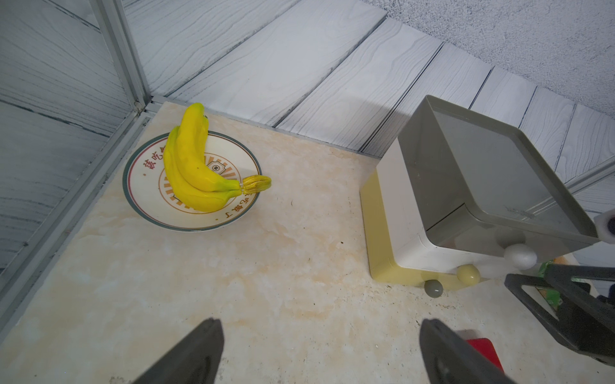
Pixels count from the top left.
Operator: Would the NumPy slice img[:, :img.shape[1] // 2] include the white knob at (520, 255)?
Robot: No
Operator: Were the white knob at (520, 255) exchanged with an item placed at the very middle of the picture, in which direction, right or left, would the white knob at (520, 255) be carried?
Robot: Left
